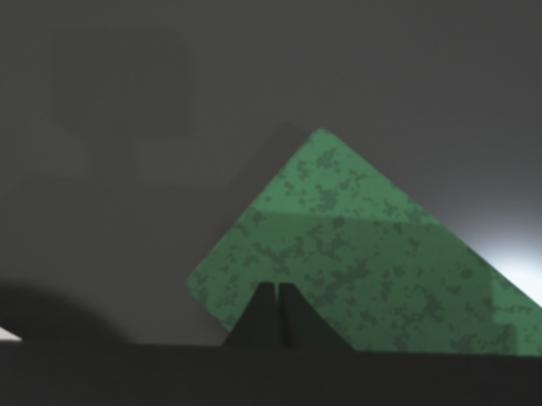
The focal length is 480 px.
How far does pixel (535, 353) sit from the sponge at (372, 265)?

4.1 centimeters

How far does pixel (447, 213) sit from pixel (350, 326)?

5.2 centimeters

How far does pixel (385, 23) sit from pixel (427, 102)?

2.8 centimeters

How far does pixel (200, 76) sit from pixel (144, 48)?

2.3 centimeters

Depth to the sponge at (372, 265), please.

12.0 centimeters

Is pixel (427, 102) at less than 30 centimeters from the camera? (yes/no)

yes

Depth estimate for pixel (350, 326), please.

12.1 centimeters

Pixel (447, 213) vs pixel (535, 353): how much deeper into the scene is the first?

3.3 centimeters

